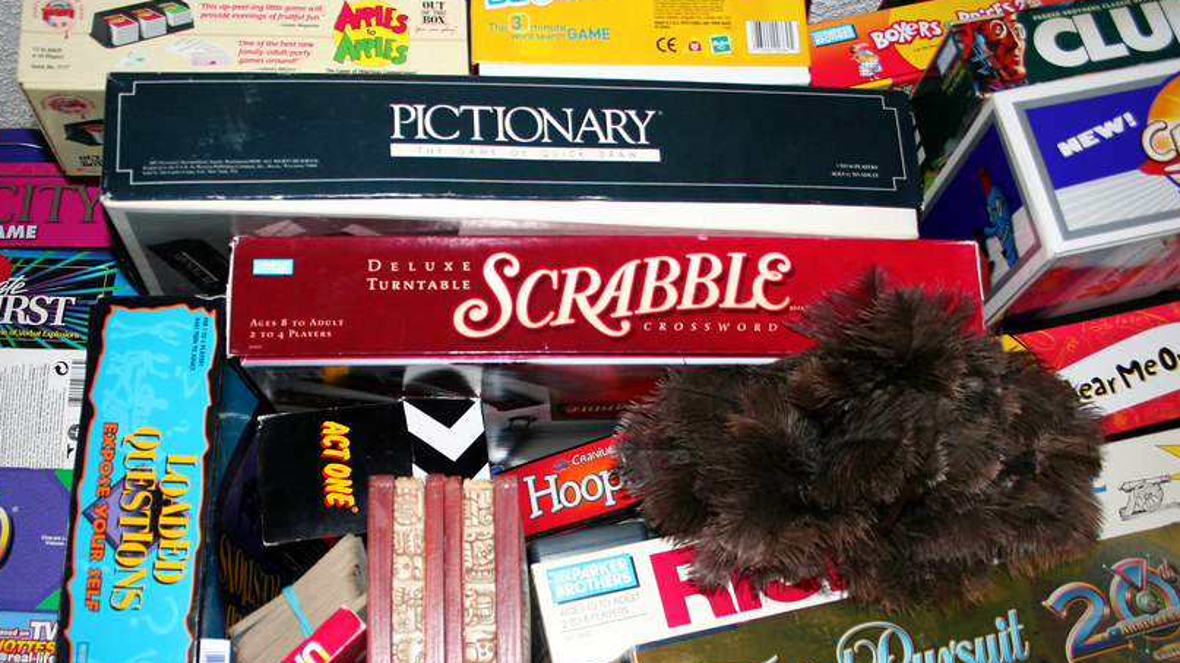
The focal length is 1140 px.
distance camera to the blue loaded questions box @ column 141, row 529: 56 cm
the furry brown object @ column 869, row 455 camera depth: 46 cm
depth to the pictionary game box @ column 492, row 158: 60 cm
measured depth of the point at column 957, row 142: 63 cm
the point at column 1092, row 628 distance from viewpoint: 57 cm
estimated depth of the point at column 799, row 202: 62 cm
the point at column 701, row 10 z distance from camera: 65 cm
